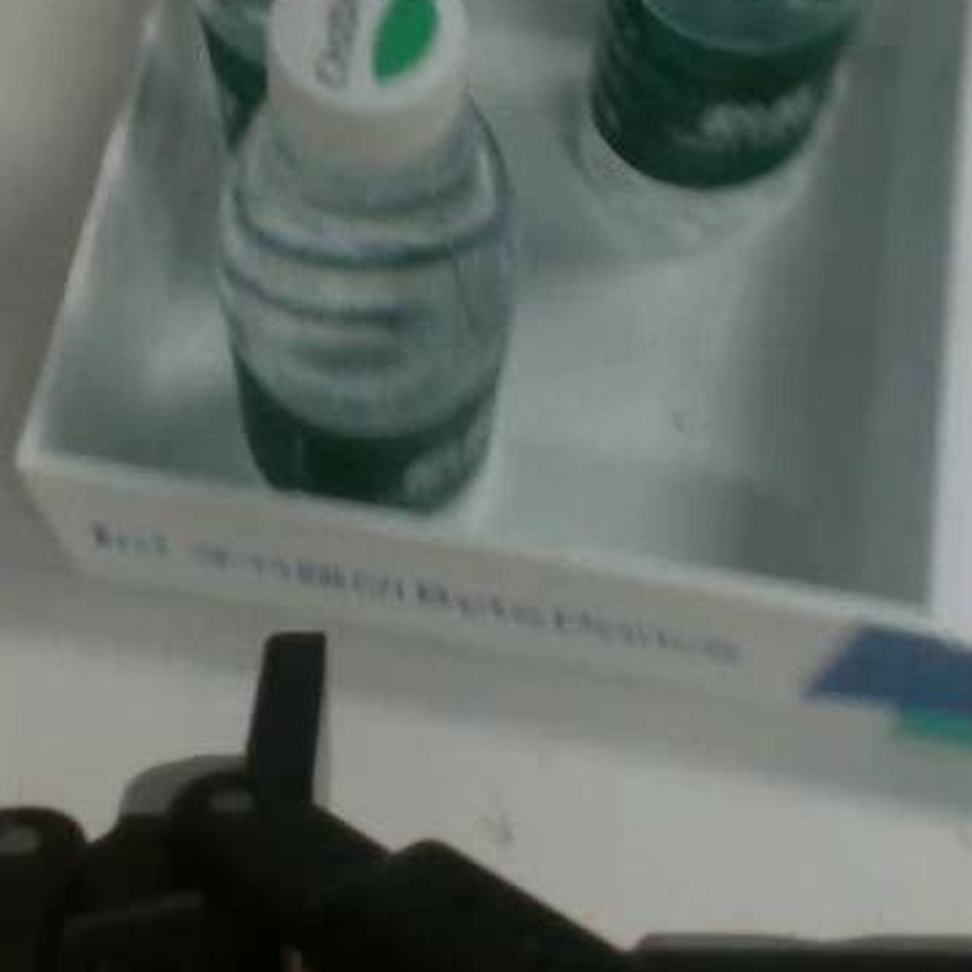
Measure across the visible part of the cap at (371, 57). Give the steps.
Actual size ≈ 3.0 cm
Edges: (270, 57), (467, 57)
Size in the image = 467 − 270 = 197 px
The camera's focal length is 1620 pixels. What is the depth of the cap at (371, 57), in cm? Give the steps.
Distance from the camera = focal length × actual size ÷ size in the image = 1620 × 3.0 ÷ 197 = 24.7 cm
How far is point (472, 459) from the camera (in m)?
0.366
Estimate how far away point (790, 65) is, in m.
0.365
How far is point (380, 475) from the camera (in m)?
0.341
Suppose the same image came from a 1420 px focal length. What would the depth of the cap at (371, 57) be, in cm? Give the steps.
Distance from the camera = focal length × actual size ÷ size in the image = 1420 × 3.0 ÷ 197 = 21.6 cm
